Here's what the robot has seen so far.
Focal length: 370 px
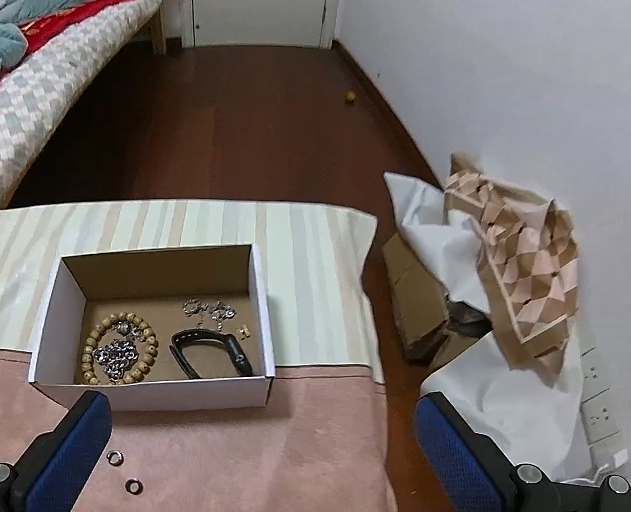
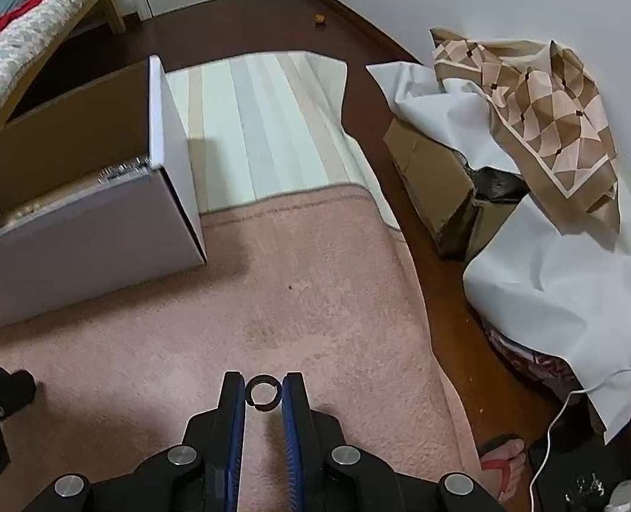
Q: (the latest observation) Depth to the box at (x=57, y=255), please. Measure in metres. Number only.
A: 0.143
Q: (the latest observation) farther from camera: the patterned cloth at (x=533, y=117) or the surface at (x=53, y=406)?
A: patterned cloth at (x=533, y=117)
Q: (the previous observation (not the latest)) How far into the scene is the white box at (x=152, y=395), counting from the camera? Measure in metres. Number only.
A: 0.236
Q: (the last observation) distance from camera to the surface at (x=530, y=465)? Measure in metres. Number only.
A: 0.473
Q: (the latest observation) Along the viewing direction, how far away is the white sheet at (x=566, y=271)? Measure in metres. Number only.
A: 0.487
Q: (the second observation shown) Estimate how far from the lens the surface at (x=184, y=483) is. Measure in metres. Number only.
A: 0.063
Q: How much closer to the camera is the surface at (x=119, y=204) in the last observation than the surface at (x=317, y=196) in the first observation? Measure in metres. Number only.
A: 1.034
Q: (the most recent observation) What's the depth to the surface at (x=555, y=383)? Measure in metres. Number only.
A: 0.463
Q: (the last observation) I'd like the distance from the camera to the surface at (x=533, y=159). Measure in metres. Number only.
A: 0.534
